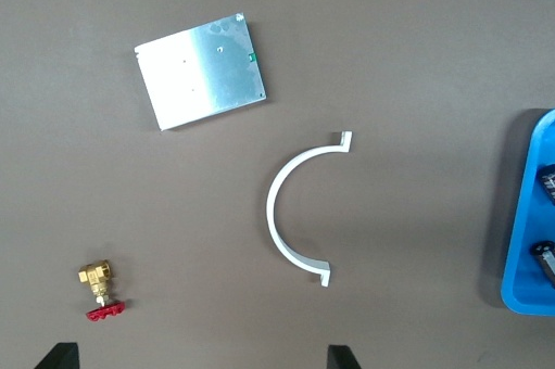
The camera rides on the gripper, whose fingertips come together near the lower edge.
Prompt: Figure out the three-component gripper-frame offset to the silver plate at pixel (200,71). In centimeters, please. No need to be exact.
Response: Left 2 cm / up 19 cm / forward 34 cm.

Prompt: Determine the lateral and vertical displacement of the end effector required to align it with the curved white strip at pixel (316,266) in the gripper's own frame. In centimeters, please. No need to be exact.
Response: Right 12 cm / down 5 cm.

